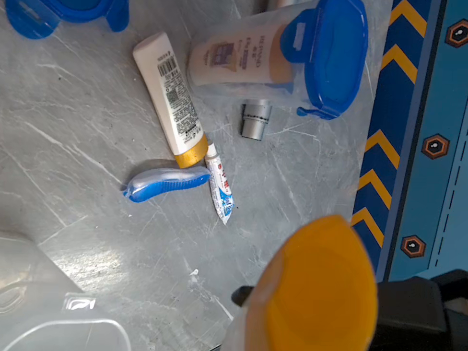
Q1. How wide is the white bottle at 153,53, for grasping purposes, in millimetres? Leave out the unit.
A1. 35

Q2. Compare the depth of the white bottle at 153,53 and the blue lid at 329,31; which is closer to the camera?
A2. blue lid

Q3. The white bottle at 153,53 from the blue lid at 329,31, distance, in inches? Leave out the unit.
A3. 5.4

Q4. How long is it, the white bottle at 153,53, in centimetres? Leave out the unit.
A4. 11.9

